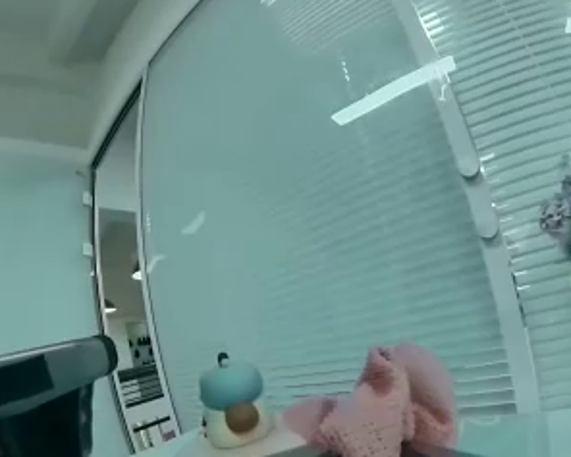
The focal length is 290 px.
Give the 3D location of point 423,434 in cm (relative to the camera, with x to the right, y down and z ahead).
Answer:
(4.8, 7.7, 8.2)

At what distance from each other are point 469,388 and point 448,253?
0.733ft

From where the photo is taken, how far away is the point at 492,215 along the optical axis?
35.2 centimetres

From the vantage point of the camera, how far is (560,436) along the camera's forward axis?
0.174m

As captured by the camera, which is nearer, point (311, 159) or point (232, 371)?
point (232, 371)

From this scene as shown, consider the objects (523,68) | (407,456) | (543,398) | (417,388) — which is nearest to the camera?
(407,456)

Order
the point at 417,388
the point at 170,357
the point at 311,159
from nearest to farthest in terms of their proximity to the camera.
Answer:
the point at 417,388, the point at 311,159, the point at 170,357

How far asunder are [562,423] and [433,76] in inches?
22.51

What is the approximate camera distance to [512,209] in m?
0.340

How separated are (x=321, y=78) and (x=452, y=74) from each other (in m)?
0.292

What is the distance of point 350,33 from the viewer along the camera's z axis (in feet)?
1.976

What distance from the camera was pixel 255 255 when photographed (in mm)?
716

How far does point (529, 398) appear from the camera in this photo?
0.267 meters

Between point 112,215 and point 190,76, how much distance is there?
55.28 inches

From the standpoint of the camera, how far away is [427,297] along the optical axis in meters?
0.417

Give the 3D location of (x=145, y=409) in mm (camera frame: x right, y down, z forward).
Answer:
(-1071, 1201, 1831)

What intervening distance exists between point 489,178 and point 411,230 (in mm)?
149

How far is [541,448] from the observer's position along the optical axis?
17.5 centimetres

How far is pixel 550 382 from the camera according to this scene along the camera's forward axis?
10.20 inches

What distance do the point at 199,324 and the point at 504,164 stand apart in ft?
2.865

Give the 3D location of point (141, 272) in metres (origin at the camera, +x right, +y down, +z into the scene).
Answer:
(-0.584, 0.157, 1.182)

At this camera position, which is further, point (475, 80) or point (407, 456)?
point (475, 80)

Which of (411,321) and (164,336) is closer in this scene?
(411,321)
